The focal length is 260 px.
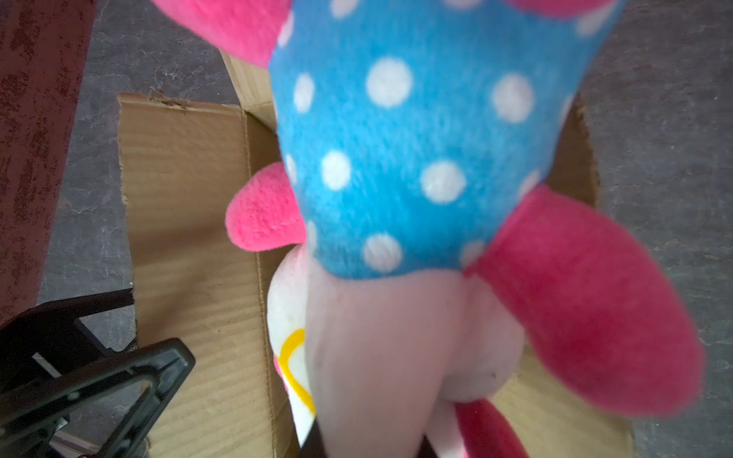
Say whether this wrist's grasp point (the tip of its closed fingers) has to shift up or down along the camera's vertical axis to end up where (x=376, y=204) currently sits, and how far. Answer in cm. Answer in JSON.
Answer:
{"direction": "up", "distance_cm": 5.4}

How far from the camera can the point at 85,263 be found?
0.383 m

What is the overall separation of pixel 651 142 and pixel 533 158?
369mm

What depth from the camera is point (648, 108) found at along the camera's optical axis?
11.05 inches

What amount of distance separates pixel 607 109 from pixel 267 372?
41.2 cm

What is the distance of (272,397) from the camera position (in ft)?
0.552

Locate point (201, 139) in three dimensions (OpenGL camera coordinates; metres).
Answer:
(-0.097, 0.047, -0.157)

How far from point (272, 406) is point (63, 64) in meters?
0.614

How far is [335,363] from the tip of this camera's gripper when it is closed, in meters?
0.041

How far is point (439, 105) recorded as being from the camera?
0.149 feet

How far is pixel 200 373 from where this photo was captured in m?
0.145

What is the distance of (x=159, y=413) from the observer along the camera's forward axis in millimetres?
103

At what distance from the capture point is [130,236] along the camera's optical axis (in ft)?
0.436

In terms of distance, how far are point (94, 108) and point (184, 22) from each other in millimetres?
499

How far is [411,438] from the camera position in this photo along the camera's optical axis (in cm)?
5.7

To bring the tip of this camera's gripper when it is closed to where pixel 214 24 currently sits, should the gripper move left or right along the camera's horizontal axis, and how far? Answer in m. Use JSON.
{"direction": "left", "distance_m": 0.035}

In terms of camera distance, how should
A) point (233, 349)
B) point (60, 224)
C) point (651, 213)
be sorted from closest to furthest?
point (233, 349), point (651, 213), point (60, 224)

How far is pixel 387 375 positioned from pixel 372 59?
2.32 inches

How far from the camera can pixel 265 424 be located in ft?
0.537

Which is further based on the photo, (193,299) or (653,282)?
(193,299)

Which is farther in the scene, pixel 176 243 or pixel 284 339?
pixel 176 243

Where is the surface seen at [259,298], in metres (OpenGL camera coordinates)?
(-0.067, -0.047, -0.169)

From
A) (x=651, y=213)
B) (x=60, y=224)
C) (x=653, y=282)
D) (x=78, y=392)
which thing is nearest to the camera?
(x=653, y=282)

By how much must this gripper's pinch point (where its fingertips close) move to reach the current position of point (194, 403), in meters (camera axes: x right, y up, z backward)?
(-0.091, -0.044, -0.048)

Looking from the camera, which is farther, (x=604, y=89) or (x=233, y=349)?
(x=604, y=89)

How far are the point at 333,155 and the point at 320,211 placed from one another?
0.013 metres

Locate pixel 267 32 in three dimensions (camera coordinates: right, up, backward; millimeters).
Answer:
(-23, 42, -62)
